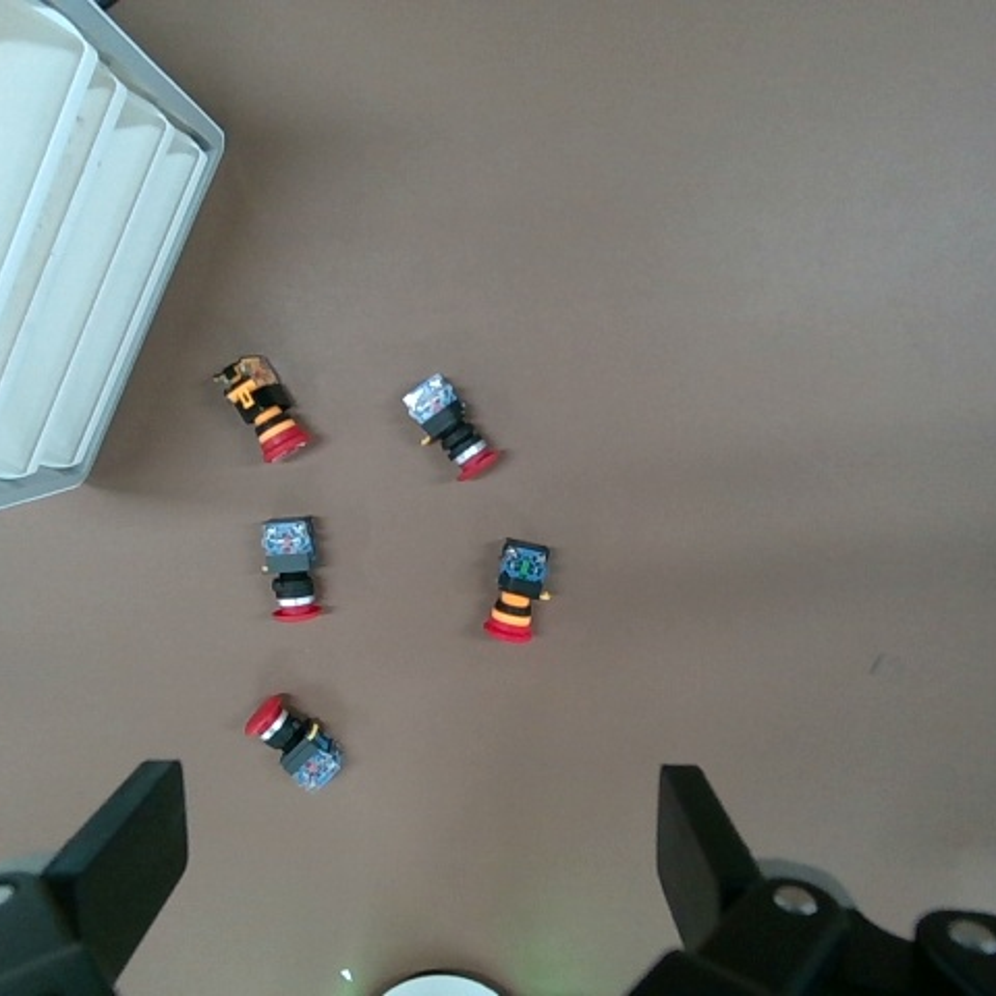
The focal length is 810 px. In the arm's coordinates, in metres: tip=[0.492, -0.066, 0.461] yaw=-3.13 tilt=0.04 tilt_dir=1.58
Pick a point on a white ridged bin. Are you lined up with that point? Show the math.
White ridged bin: pixel (65, 164)
Going straight down, the gripper lands at: (458, 510)
Gap right in the picture ≈ -0.199 m
Gap up in the picture ≈ 0.212 m
Picture right, in the arm's axes = (cos(yaw), sin(yaw)) = (cos(-3.13), sin(-3.13)) = (-1.000, -0.012)
Picture up, in the arm's axes = (-sin(yaw), cos(yaw)) = (0.012, -1.000)
Move = gap right · picture right + gap up · picture up = -0.199 · (-1.000, -0.012) + 0.212 · (0.012, -1.000) = (0.202, -0.210) m
New position = tip + move = (0.492, -0.066) + (0.202, -0.210) = (0.694, -0.276) m
Distance to move = √(0.202² + (-0.210)²) = 0.291 m
Lined up (within 0.02 m)? 0.291 ≥ 0.02, so no
